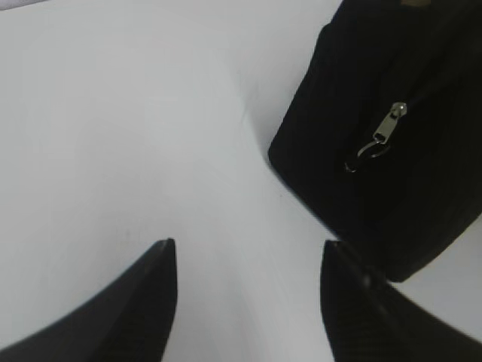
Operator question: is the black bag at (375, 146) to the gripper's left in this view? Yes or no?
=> no
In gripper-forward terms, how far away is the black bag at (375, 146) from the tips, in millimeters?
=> 136 millimeters
